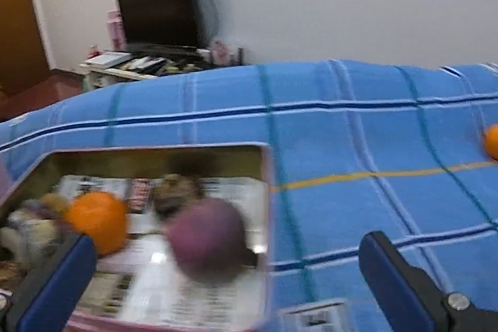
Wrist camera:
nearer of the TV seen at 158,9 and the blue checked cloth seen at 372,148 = blue checked cloth
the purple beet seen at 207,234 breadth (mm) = 41
